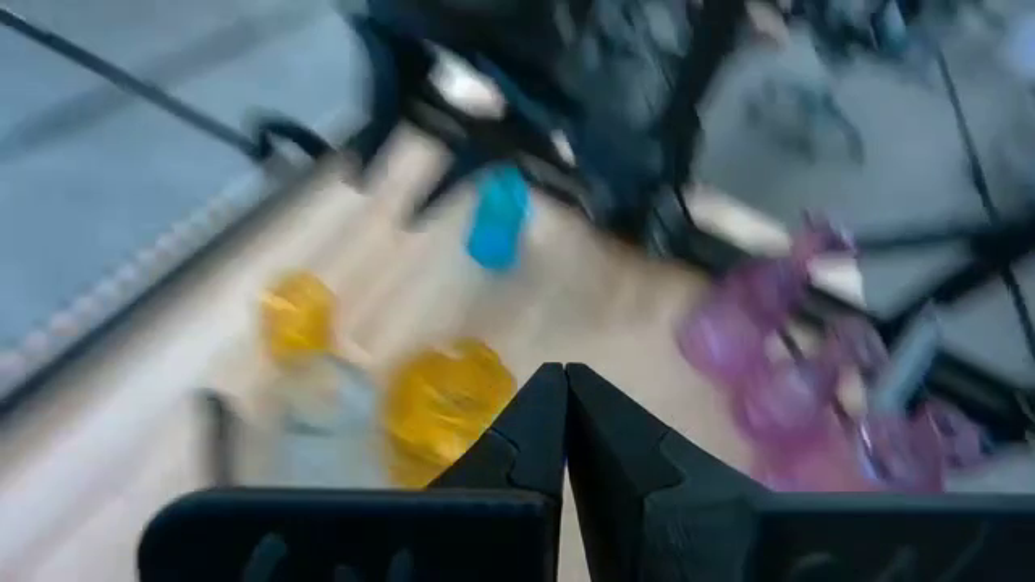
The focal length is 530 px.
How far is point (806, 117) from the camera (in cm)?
289.0
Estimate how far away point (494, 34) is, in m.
0.20
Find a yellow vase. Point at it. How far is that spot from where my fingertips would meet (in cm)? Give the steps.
Where the fingertips would meet: at (569, 386), depth ≈ 11.0 cm
Yellow vase: at (450, 387), depth ≈ 24.5 cm
Forward = object depth - fingertip depth = 24.5 - 11.0 = 13.5 cm
Right of the fingertips ≈ -4.3 cm
Down from the fingertips ≈ 2.4 cm
Distance = sqrt(forward^2 + right^2 + down^2) = sqrt(13.5^2 + (-4.3)^2 + 2.4^2) = 14.4 cm
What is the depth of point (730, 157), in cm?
244.5
